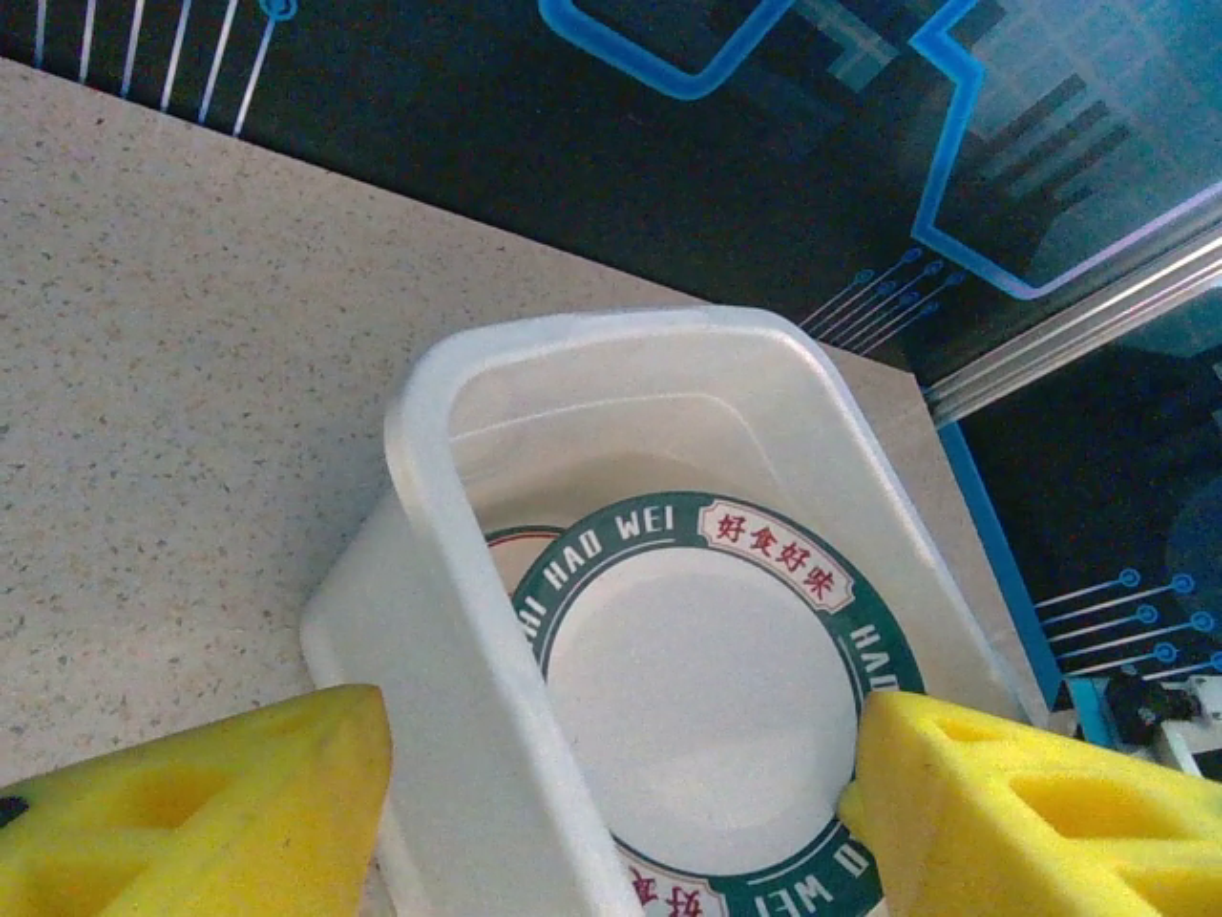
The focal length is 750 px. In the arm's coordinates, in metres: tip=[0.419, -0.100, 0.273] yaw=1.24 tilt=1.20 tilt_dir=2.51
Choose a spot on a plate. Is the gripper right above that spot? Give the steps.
Plate: pixel (697, 690)
Going straight down, the gripper lands at: (185, 885)
Offset right in the picture ≈ 0.150 m
Offset up in the picture ≈ 0.074 m
Picture right, in the arm's axes = (cos(yaw), sin(yaw)) = (cos(1.24), sin(1.24)) = (0.325, 0.946)
Picture up, in the arm's axes = (-sin(yaw), cos(yaw)) = (-0.946, 0.325)
Move = offset right × picture right + offset up × picture up = 0.150 × (0.325, 0.946) + 0.074 × (-0.946, 0.325) = (-0.021, 0.166) m
New position = tip + move = (0.419, -0.100) + (-0.021, 0.166) = (0.398, 0.066) m
Distance to move = √((-0.021)² + 0.166²) = 0.167 m
Lined up (within 0.02 m)? 0.167 ≥ 0.02, so no
